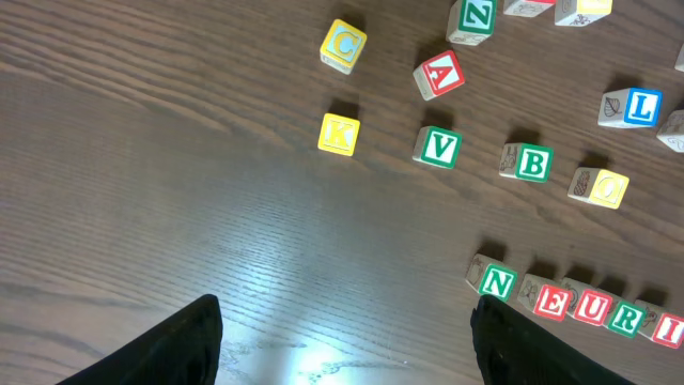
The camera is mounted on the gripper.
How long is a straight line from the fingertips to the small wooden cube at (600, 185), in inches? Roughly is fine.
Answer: 12 inches
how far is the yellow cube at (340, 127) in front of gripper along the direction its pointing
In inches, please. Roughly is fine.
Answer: 8 inches
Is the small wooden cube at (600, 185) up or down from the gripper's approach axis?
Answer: down
